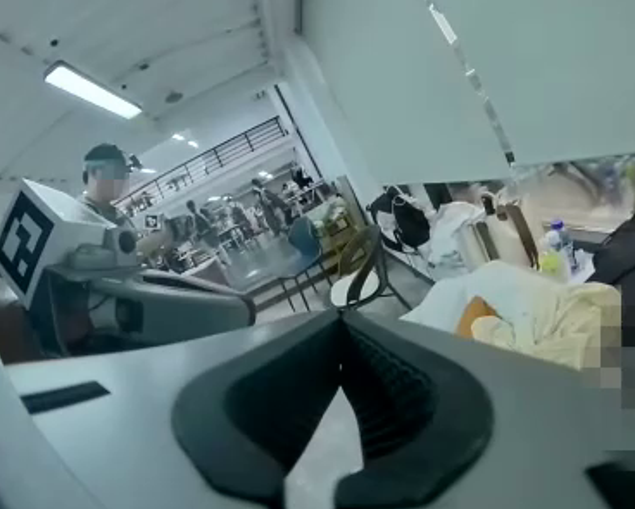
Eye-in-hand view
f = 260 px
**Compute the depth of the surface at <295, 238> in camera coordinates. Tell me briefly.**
It's about 2.8 metres away.

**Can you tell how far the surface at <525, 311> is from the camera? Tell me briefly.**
That's 0.6 metres.

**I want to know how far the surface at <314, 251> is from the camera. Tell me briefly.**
Depth: 2.7 metres.

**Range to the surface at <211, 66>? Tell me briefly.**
The surface at <211, 66> sits about 2.5 metres away.

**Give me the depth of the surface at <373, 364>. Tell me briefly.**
0.1 metres, roughly.

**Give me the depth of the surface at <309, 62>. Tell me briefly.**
2.2 metres or so.

